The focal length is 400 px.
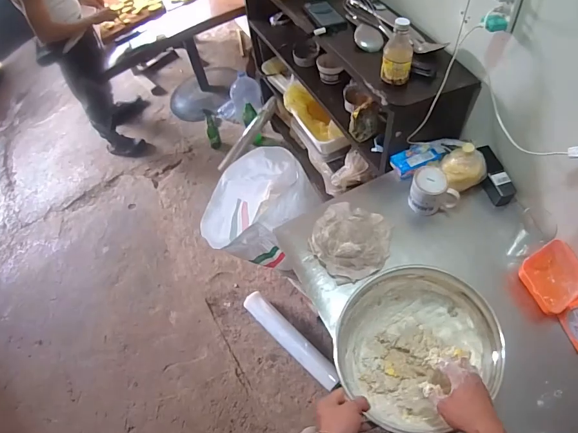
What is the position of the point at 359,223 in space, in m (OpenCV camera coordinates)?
(0.166, 0.016, 0.923)

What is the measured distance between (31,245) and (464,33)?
2.344 metres

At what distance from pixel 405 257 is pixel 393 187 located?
10.24 inches

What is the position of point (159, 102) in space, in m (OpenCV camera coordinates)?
(-0.839, -0.744, 2.383)

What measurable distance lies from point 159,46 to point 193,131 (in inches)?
22.25

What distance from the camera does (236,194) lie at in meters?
1.211

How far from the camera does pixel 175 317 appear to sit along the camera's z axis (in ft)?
5.465

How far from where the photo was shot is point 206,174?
204.6 cm

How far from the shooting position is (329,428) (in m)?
0.512

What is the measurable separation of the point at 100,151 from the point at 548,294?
2.537 m

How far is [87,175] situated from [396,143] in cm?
198.0

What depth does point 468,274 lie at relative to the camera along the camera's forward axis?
86.1 centimetres

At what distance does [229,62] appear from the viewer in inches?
94.79

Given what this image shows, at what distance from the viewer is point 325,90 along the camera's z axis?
1.261m

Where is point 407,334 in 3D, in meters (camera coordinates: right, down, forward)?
(0.230, 0.230, 0.724)

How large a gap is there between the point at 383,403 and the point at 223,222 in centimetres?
71.9

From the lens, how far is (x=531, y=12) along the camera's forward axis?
61.1cm

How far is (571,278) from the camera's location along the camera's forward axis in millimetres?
794
